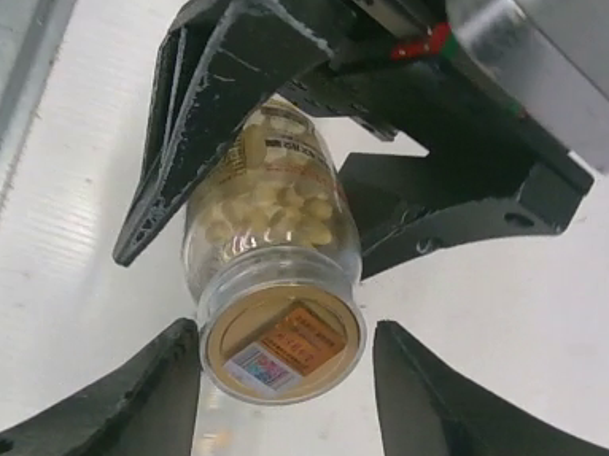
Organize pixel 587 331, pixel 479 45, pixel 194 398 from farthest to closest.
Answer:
pixel 587 331 > pixel 194 398 > pixel 479 45

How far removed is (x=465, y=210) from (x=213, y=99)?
0.237 feet

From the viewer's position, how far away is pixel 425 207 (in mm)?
177

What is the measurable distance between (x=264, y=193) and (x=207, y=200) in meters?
0.018

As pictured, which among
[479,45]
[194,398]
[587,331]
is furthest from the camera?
[587,331]

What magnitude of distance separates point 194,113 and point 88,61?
25.2cm

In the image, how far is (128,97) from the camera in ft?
1.260

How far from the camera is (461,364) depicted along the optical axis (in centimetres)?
45.2

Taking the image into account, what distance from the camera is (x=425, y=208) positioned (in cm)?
17.6

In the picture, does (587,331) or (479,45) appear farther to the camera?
(587,331)

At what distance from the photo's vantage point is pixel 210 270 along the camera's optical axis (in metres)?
0.156

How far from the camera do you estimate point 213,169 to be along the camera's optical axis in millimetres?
177

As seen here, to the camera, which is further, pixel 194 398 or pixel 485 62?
pixel 194 398

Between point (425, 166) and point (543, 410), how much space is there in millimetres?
358

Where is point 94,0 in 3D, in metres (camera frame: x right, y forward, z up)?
(-0.129, 0.383, 0.139)

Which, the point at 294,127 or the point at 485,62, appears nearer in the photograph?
the point at 485,62

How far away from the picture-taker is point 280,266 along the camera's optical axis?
0.142 metres

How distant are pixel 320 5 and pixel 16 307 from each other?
29.6 centimetres

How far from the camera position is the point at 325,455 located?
40.8cm

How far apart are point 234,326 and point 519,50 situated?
85mm

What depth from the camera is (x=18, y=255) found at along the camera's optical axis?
354 mm

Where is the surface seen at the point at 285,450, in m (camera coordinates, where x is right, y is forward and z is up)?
(-0.013, 0.398, -0.146)

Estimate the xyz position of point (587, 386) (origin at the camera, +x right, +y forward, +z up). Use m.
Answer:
(0.227, 0.491, -0.128)
